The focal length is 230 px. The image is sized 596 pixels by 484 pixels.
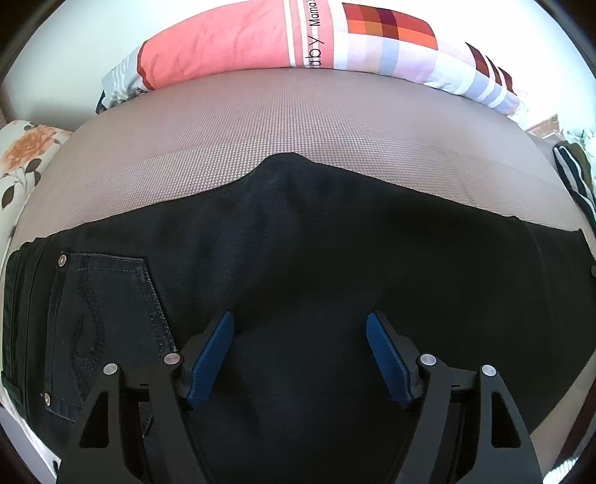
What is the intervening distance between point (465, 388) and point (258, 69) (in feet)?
1.582

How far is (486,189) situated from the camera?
185 mm

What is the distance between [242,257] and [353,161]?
13.1cm

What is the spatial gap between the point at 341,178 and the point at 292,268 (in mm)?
72

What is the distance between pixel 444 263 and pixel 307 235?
3.73 inches

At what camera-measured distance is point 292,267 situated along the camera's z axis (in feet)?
0.417

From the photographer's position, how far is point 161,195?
6.72 inches

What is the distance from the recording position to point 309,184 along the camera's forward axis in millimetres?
146

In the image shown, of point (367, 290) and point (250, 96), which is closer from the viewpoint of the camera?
point (367, 290)

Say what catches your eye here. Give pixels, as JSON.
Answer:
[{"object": "patchwork pillow", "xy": [335, 41]}, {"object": "mesh-covered mattress", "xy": [298, 123]}, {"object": "floral cushion", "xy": [22, 156]}]

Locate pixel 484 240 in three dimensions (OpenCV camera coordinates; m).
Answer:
(0.154, -0.010, 0.144)

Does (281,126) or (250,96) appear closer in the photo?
(281,126)

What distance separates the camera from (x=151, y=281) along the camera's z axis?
4.59 inches

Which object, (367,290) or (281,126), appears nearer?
(367,290)

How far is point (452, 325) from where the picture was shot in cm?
11.5

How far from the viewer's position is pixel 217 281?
12.3cm

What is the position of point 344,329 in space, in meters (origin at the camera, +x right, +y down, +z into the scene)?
(0.024, 0.041, 0.116)

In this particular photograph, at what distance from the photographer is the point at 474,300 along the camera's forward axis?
123 mm
